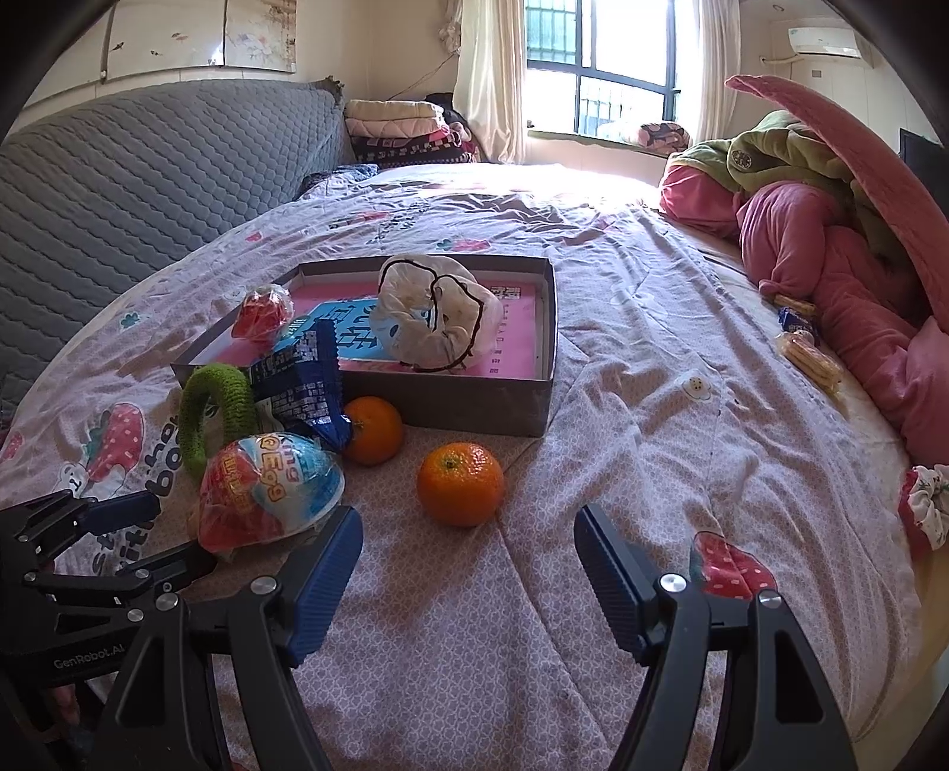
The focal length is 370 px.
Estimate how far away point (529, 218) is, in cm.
59.5
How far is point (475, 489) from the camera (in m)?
0.153
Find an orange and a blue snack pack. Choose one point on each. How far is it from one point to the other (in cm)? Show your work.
Orange: at (459, 483), depth ≈ 15.3 cm
Blue snack pack: at (298, 392), depth ≈ 16.9 cm
Offset in the image plane ≈ 9.2 cm
Depth offset = 16.9 - 15.3 = 1.6 cm
Distance = √(offset in the image plane² + depth offset²) = √(9.2² + 1.6²) = 9.3 cm
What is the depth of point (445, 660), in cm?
12.1
